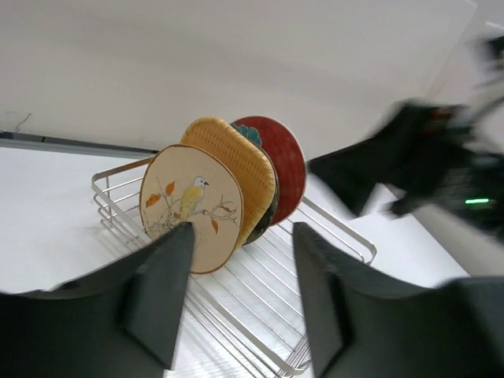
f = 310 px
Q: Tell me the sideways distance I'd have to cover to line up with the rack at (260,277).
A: right: 1.7 cm
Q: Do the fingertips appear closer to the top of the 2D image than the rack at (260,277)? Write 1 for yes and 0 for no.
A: 1
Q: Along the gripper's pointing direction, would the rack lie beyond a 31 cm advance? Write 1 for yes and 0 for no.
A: 0
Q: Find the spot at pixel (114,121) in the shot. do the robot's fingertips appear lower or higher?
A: lower
